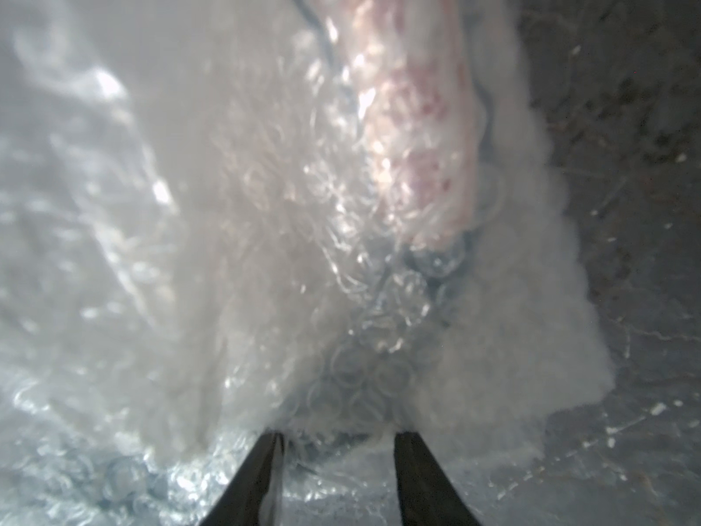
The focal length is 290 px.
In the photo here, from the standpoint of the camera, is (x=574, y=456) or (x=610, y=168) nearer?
(x=610, y=168)

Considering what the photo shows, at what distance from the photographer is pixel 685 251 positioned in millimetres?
94

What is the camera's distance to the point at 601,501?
0.13 metres

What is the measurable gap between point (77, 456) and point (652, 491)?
221mm

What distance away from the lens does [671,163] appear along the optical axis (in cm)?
8.5

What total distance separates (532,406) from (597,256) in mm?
56

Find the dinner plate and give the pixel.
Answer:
[413,151]

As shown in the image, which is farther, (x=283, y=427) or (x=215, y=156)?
(x=283, y=427)

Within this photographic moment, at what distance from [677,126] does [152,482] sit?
0.19 metres

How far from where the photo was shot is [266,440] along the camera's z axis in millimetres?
78

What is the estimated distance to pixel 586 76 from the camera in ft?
0.25

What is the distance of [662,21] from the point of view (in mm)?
74

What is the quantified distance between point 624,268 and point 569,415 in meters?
0.06

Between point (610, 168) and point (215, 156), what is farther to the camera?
point (610, 168)

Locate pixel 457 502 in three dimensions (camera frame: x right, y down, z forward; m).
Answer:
(0.023, 0.048, 0.064)

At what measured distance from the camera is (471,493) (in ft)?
0.40

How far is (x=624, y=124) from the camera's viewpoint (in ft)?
0.27

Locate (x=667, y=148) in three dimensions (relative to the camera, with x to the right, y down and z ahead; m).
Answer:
(0.089, -0.030, 0.084)
